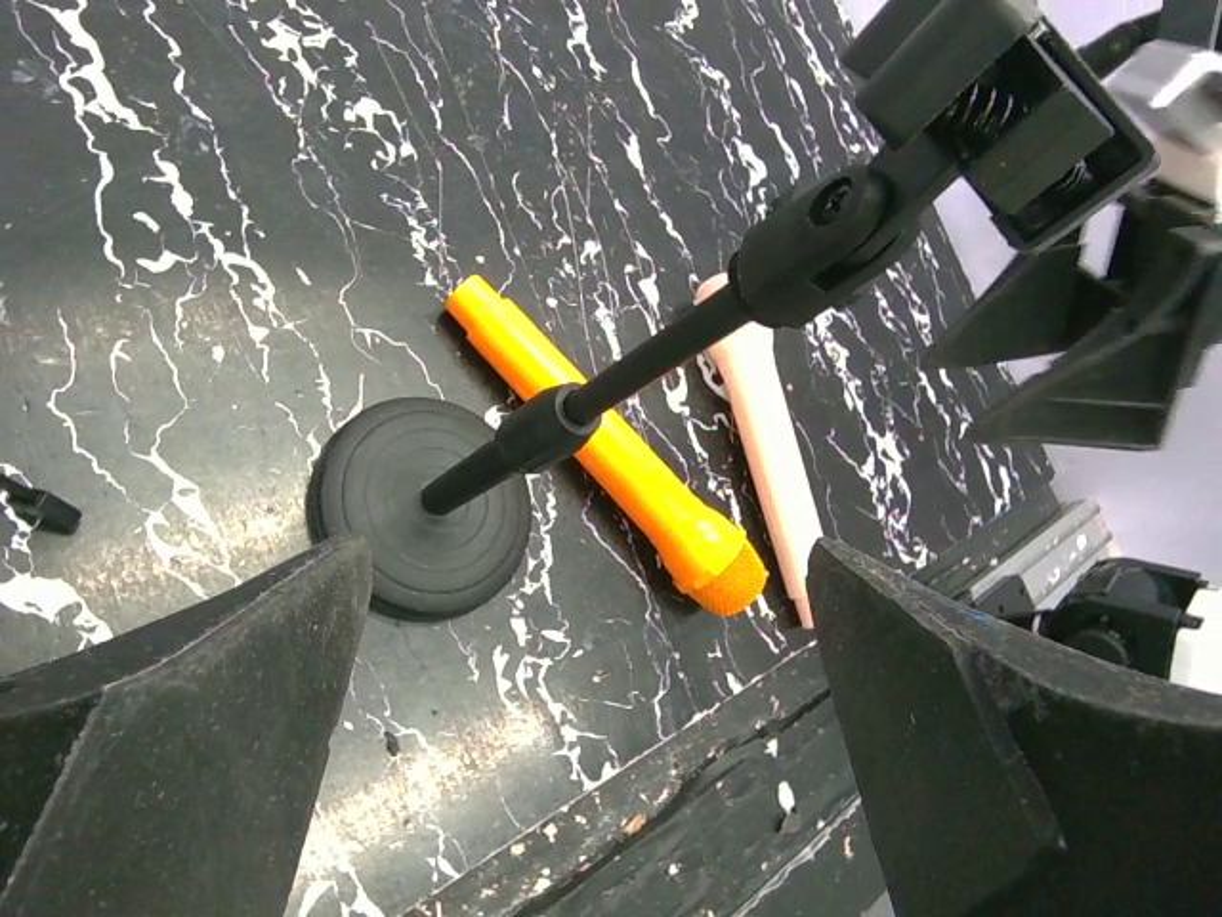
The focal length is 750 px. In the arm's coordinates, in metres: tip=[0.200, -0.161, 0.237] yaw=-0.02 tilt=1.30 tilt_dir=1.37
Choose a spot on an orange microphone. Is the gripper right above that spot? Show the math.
Orange microphone: at (711, 558)
Where the gripper would land: (310, 663)
Offset right in the picture ≈ 0.189 m
Offset up in the picture ≈ 0.063 m
Picture right, in the arm's axes = (cos(yaw), sin(yaw)) = (cos(-0.02), sin(-0.02)) = (1.000, -0.020)
Picture up, in the arm's axes = (-sin(yaw), cos(yaw)) = (0.020, 1.000)
Move = offset right × picture right + offset up × picture up = 0.189 × (1.000, -0.020) + 0.063 × (0.020, 1.000) = (0.190, 0.059) m
Target = tip + move = (0.200, -0.161) + (0.190, 0.059) = (0.390, -0.102) m
Length of the move = √(0.190² + 0.059²) = 0.199 m
Lined up (within 0.02 m)? 0.199 ≥ 0.02, so no
